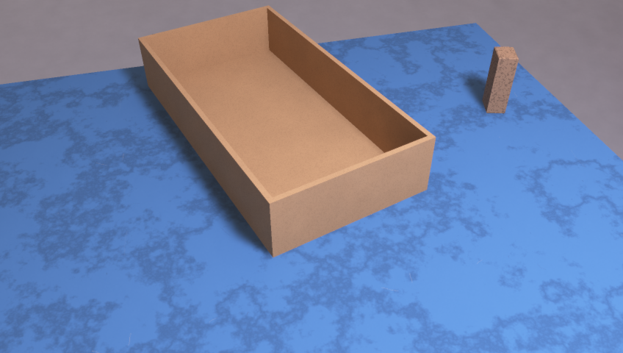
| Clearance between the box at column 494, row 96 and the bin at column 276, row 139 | 0.13 meters |
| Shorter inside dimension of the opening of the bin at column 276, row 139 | 0.14 meters |
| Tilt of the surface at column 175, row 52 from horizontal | 90° |
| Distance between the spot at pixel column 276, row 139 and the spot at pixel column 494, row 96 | 0.23 meters |
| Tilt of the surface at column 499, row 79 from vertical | 0° |
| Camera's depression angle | 41° |
